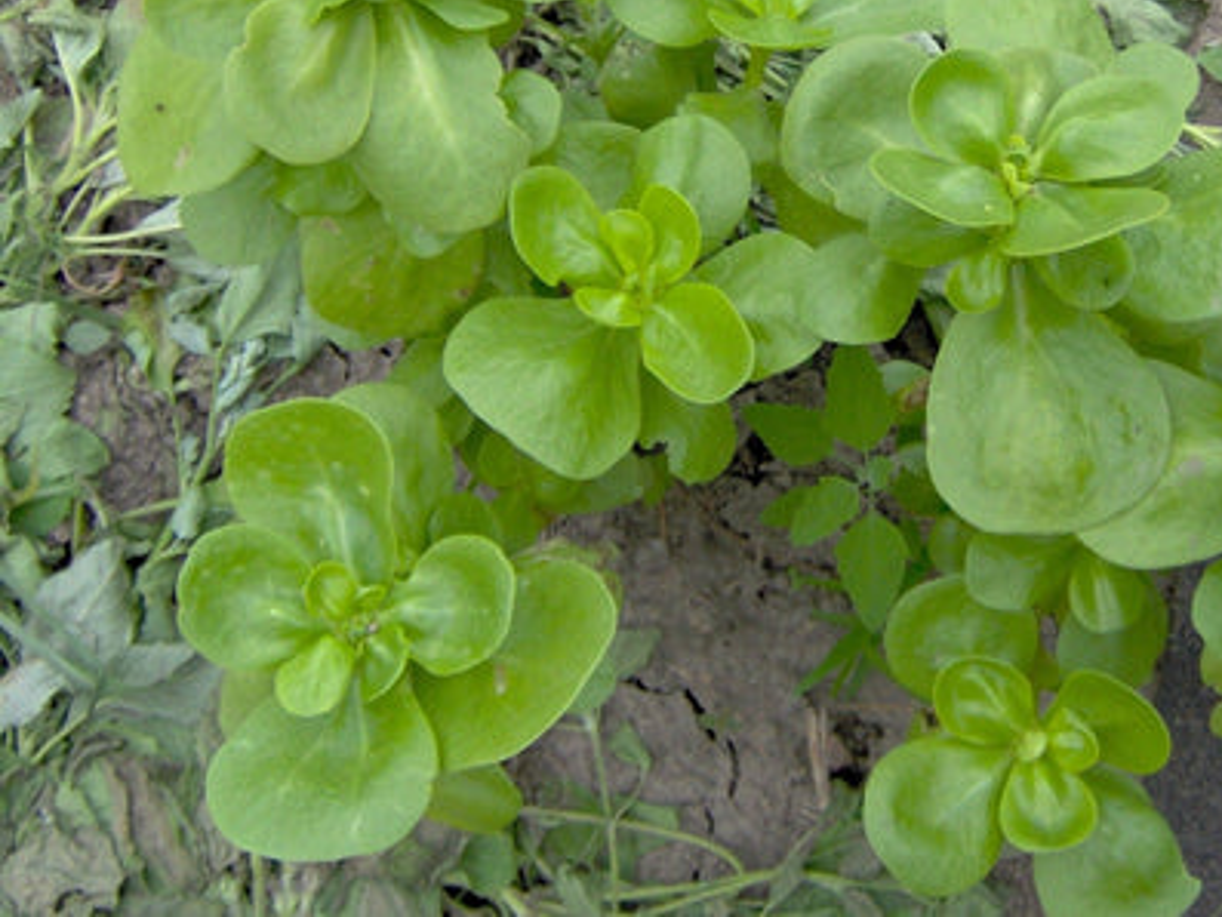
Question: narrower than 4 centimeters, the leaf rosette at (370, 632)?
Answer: no

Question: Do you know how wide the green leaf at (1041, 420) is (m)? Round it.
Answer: approx. 0.04 meters

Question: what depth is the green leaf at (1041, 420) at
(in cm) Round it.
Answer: approx. 30 centimeters

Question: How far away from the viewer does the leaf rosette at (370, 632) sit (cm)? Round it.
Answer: approx. 30 centimeters

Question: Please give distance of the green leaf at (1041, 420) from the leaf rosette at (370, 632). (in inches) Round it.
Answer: approx. 4 inches

